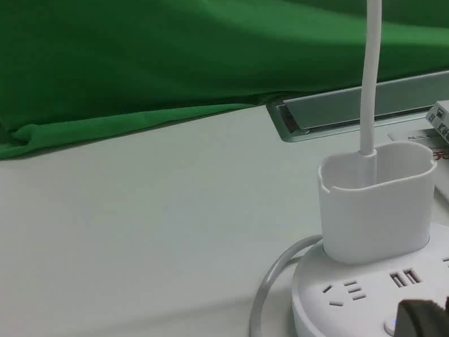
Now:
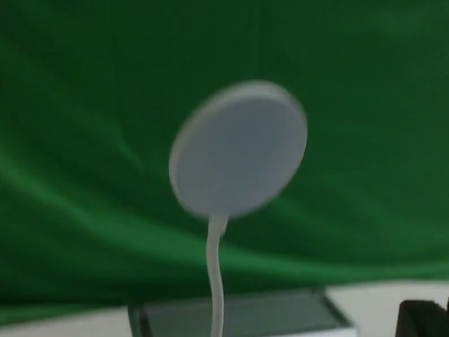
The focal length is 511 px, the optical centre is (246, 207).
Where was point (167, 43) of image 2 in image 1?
out of view
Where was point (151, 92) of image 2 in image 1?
out of view
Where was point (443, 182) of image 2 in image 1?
out of view
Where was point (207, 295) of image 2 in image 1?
[353, 79]
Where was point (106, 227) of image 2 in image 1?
out of view
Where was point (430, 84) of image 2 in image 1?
out of view
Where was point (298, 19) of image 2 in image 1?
out of view
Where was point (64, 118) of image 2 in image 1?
out of view
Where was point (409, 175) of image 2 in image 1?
out of view
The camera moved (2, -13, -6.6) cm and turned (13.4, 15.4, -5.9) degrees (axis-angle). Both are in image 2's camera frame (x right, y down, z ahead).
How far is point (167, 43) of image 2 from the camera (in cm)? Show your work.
Same point in image 1: out of view, so can't triangulate
Estimated depth ≈ 58.9 cm
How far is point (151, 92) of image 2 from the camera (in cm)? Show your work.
Same point in image 1: out of view, so can't triangulate
Estimated depth ≈ 60.7 cm
